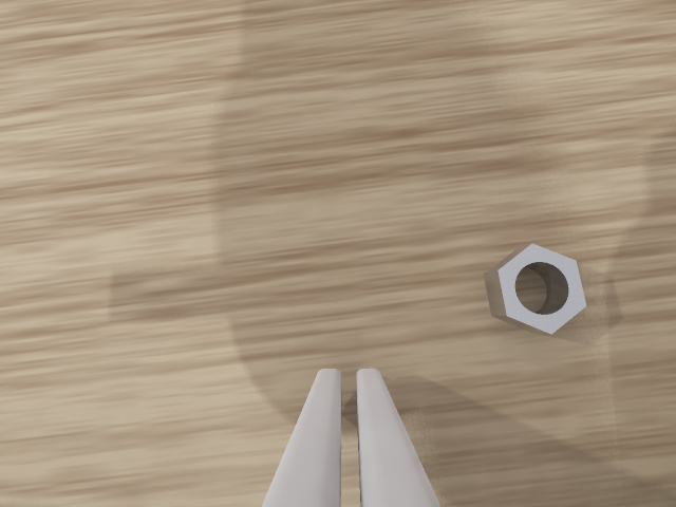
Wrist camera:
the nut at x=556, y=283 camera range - 3.8 inches
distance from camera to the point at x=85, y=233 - 4.2 inches
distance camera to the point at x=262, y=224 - 4.2 inches
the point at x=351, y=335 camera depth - 4.0 inches
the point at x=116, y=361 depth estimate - 4.0 inches
